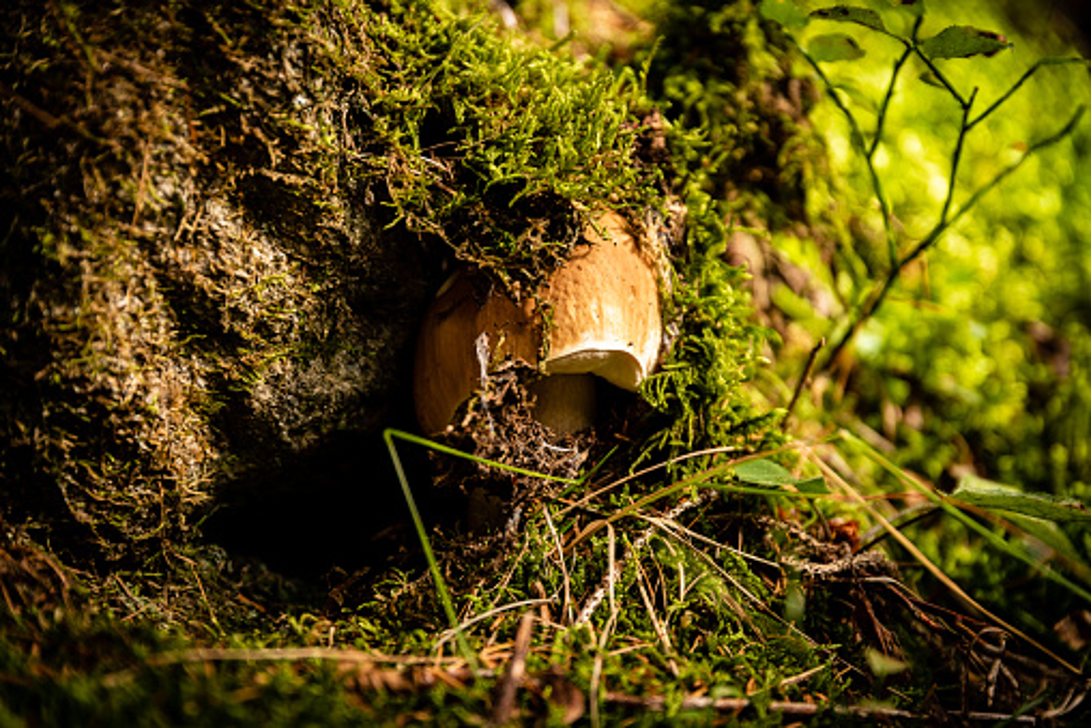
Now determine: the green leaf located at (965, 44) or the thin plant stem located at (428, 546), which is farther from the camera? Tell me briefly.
The green leaf is further.
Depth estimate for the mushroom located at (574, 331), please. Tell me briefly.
Depth: 0.232 m.
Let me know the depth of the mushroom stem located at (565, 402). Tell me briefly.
0.258 m, roughly.
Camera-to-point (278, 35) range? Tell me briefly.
Maybe 0.218 m.
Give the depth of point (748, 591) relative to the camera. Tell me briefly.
Point (748, 591) sits about 0.246 m away.
